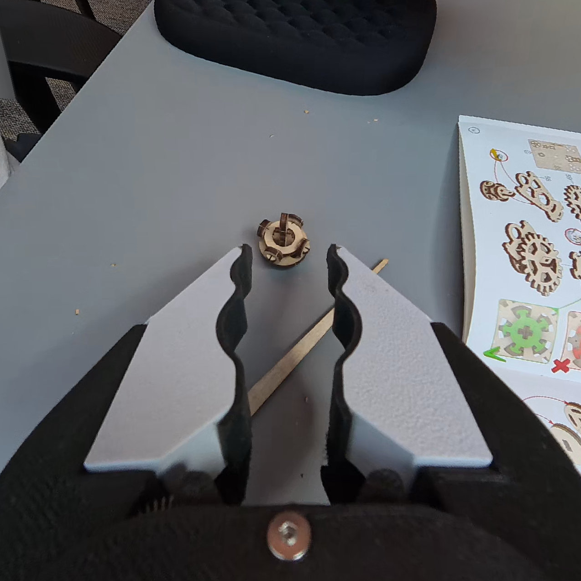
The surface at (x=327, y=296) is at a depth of 17.4 cm.
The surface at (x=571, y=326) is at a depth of 15.6 cm.
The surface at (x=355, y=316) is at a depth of 9.6 cm.
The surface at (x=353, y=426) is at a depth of 7.1 cm.
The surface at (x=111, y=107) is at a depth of 21.9 cm.
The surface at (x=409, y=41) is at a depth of 22.1 cm.
